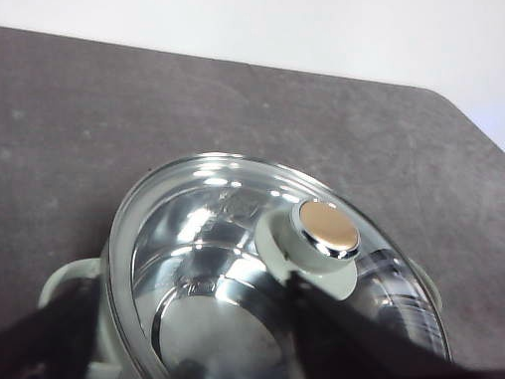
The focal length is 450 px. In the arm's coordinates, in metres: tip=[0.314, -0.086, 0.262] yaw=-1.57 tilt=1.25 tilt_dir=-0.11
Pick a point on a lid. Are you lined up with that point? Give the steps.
Lid: pixel (266, 276)
Going straight down, the gripper lands: below the image
Gap right in the image: about 0.076 m
Gap up in the image: about 0.098 m
Image right, in the arm's axes = (cos(yaw), sin(yaw)) = (cos(-1.57), sin(-1.57)) = (0.001, -1.000)
Image up, in the arm's axes = (-sin(yaw), cos(yaw)) = (1.000, 0.001)
Move = gap right * image right + gap up * image up = 0.076 * (0.001, -1.000) + 0.098 * (1.000, 0.001) = (0.098, -0.076) m
Goal = tip + move = (0.314, -0.086) + (0.098, -0.076) = (0.412, -0.162) m
Length of the move = sqrt(0.098^2 + (-0.076)^2) = 0.124 m
Lined up (within 0.02 m)? 0.124 >= 0.02, so no
